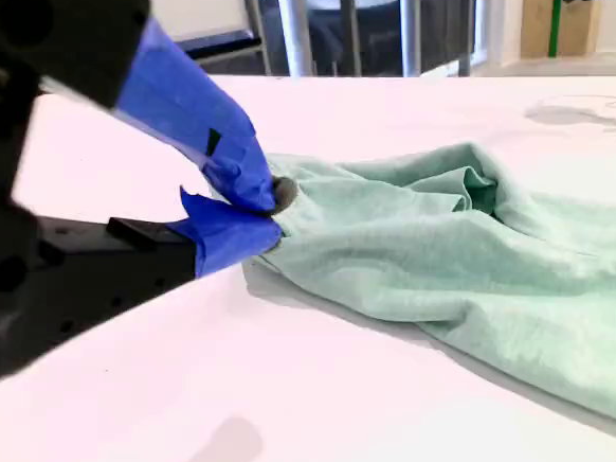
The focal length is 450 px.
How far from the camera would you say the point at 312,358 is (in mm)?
171

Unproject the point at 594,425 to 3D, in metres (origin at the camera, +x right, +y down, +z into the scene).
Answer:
(0.081, 0.061, 0.130)

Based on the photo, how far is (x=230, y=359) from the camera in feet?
0.583

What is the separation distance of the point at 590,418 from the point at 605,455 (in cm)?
1.2

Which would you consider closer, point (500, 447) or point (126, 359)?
point (500, 447)

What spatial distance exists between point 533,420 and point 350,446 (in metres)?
0.054

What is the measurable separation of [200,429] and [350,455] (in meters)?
0.049

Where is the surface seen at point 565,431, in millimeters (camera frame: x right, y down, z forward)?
(73, 63, 130)

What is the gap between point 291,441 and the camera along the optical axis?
140 mm

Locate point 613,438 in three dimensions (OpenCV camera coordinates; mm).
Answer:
(84, 63, 126)

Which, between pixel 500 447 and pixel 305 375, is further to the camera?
pixel 305 375

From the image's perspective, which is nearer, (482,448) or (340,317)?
(482,448)

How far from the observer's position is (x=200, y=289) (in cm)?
22.7

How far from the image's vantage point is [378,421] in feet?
0.466

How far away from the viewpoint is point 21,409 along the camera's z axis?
0.551 ft

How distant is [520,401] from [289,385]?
75 millimetres

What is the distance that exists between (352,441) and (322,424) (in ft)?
0.038

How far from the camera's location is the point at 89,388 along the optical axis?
173 mm

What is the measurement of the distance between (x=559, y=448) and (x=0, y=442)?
0.559ft

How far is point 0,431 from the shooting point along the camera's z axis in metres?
0.160

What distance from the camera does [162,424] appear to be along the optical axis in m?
0.153
